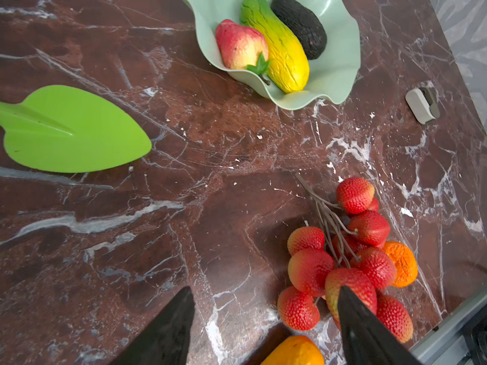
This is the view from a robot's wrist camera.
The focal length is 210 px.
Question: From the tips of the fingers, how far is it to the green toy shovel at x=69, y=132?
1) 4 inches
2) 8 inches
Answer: 2

